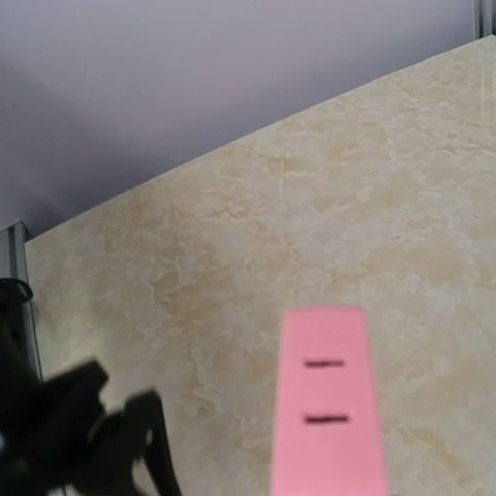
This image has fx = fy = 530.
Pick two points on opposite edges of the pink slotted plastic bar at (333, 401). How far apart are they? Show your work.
Actual span: about 1.6 cm
Edge pixels: (277, 401), (375, 401)
Span in pixels = 375 - 277 = 98 px
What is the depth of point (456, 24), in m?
0.760
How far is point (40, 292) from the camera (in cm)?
49.4
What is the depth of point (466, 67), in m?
0.674
